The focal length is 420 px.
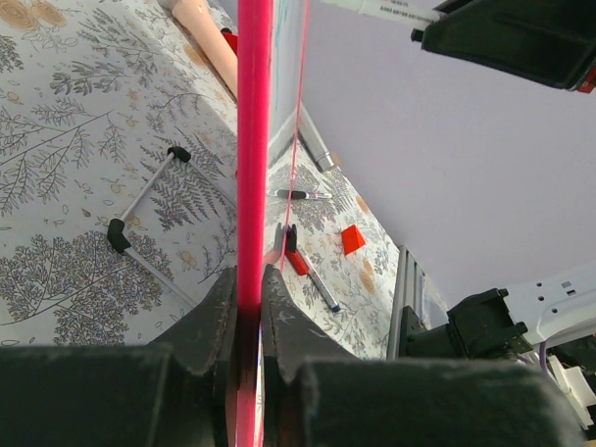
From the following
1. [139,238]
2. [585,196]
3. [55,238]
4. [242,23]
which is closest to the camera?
[242,23]

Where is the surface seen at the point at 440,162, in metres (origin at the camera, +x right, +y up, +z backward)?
(0.262, 0.114, -0.813)

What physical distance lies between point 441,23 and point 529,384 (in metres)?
0.230

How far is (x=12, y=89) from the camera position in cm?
28.4

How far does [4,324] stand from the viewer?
0.205 metres

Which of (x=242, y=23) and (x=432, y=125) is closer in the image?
(x=242, y=23)

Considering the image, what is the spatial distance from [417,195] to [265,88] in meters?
0.806

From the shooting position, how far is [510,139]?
0.772 metres

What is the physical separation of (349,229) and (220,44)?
1.070ft

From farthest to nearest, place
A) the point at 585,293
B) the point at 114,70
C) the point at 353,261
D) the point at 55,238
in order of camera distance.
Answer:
1. the point at 353,261
2. the point at 585,293
3. the point at 114,70
4. the point at 55,238

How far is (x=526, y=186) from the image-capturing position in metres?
0.796

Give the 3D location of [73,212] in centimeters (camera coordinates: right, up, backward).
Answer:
(-15.5, 0.8, -27.6)

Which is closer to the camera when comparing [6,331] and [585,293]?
[6,331]

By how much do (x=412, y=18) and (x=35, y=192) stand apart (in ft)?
0.820

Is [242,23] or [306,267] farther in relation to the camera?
[306,267]

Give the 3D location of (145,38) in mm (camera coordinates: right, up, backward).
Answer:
(-179, 218, -478)

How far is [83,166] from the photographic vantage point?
304mm

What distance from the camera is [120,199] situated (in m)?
0.317

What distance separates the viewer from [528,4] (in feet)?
0.726

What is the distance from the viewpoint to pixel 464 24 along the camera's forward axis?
0.227 metres

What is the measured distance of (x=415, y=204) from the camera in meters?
0.856

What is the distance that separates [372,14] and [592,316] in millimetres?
447

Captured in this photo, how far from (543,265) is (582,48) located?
712mm
